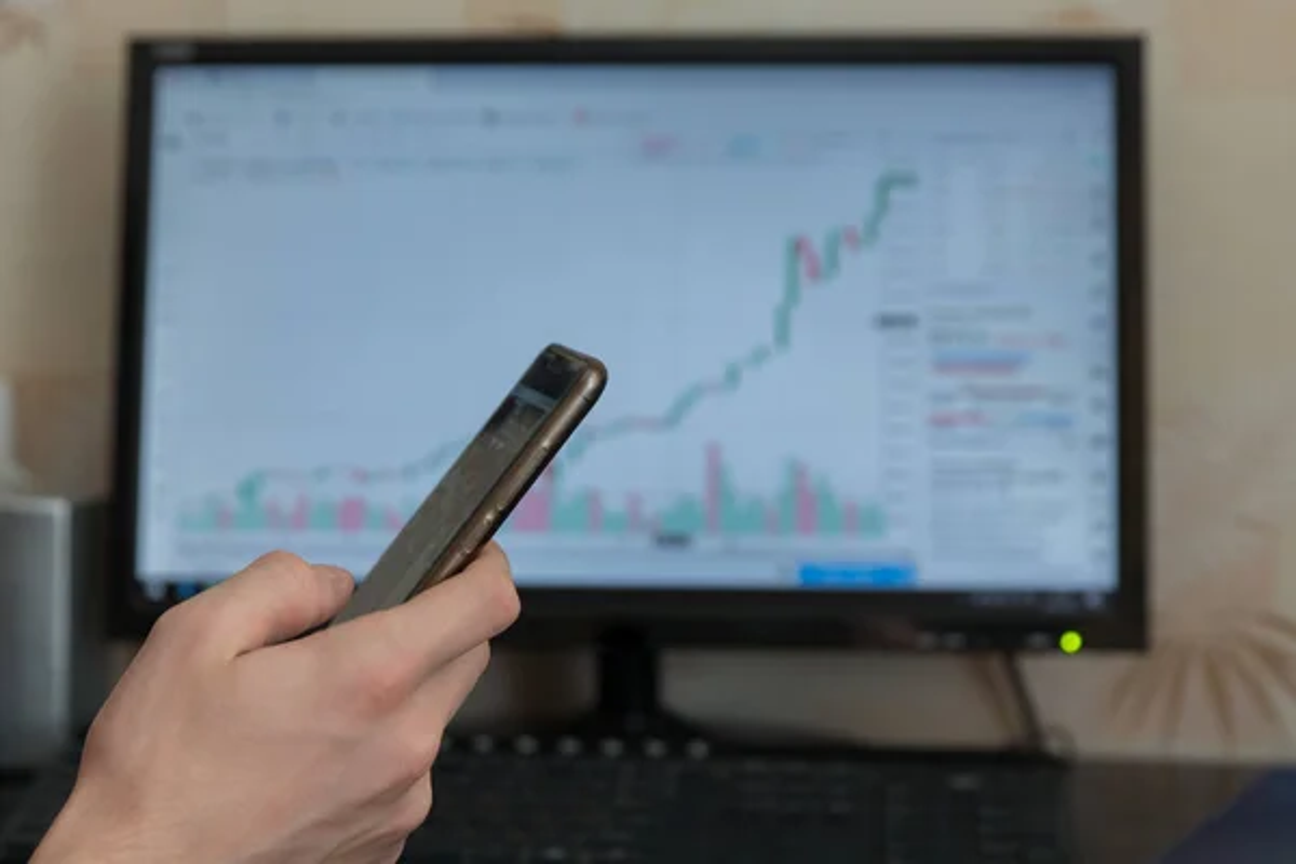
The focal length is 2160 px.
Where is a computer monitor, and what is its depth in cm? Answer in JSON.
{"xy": [718, 297], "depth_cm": 100.7}
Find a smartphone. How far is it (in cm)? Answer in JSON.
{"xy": [484, 480], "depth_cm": 75.0}
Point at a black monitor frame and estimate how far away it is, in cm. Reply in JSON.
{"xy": [707, 605], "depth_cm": 100.0}
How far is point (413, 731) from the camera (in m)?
0.712
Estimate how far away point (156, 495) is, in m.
1.017
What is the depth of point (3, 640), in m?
1.018
